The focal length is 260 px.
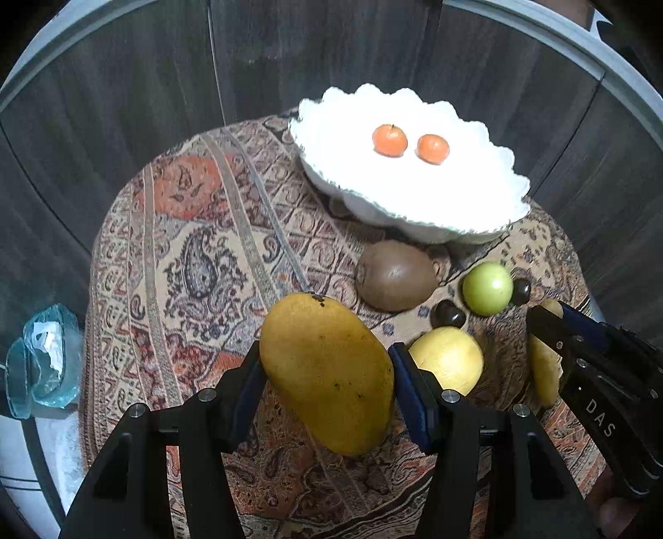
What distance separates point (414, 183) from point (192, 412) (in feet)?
1.000

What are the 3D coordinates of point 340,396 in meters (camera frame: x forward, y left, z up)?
(0.088, -0.005, -0.043)

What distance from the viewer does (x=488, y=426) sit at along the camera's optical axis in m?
0.061

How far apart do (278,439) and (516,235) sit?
33.5cm

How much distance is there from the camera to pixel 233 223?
0.786ft

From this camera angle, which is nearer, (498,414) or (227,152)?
(498,414)

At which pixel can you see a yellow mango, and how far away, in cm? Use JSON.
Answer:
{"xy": [327, 373], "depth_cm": 9.0}

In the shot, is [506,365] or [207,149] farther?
[207,149]

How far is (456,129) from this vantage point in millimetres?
293

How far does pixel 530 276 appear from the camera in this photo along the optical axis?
23.6 cm

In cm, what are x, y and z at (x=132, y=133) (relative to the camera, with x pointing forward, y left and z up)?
(27.9, 33.0, 25.0)

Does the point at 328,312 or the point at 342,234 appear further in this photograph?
the point at 342,234

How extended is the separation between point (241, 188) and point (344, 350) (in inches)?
9.38

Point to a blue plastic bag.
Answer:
(42, 360)

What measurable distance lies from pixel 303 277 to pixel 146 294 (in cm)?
15.0

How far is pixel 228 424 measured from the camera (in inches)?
2.56

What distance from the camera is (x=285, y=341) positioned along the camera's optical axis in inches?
3.65

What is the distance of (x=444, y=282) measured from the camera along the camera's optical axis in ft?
0.734

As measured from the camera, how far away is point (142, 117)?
270 millimetres
